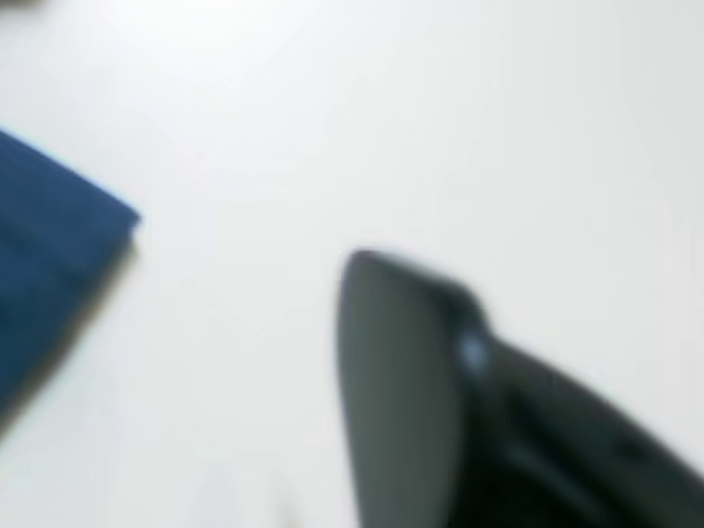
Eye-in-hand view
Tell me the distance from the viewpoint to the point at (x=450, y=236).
approximately 17.8 cm
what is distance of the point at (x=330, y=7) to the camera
approximately 17.8 cm
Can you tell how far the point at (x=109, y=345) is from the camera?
approximately 15.9 cm
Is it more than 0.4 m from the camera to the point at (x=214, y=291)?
no
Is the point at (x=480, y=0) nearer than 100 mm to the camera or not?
no
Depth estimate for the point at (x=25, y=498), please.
approximately 15.1 cm
